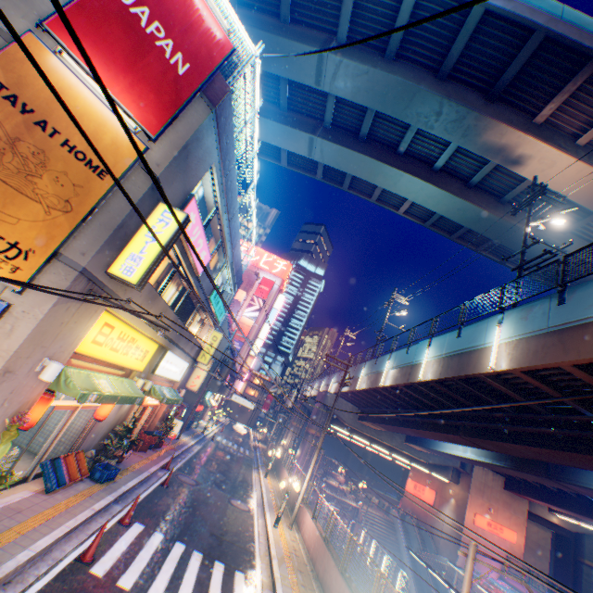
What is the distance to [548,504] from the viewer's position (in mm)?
26688

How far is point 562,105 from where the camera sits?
1579 cm

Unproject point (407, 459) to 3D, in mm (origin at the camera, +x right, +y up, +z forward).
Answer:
(12102, -17773, 32406)

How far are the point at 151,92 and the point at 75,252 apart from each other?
14.5ft

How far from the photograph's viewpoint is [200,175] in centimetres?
1000

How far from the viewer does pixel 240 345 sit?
178 ft

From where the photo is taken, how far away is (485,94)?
16.7 m

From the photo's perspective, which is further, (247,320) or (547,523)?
(247,320)

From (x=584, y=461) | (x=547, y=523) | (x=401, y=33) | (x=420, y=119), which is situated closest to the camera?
(x=584, y=461)

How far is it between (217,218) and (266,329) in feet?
150

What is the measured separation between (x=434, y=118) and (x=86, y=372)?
68.7 ft

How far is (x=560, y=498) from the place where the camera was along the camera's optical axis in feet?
84.0

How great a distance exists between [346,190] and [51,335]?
24979 mm

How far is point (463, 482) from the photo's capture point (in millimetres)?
31656

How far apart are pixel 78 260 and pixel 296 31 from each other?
18.9 metres

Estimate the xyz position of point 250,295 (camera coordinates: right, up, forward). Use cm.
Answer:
(-906, 27, 5859)

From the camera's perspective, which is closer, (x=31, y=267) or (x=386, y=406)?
(x=31, y=267)

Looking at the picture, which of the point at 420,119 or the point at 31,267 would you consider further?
the point at 420,119

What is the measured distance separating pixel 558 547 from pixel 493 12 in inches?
1938

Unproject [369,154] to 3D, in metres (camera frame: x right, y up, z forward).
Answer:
(5.28, 10.33, 21.53)

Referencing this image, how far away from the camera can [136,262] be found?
25.6 feet

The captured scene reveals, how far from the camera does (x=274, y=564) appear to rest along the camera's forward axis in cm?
1108

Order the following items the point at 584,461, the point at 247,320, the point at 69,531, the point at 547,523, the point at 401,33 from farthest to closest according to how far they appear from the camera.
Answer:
1. the point at 247,320
2. the point at 547,523
3. the point at 401,33
4. the point at 584,461
5. the point at 69,531
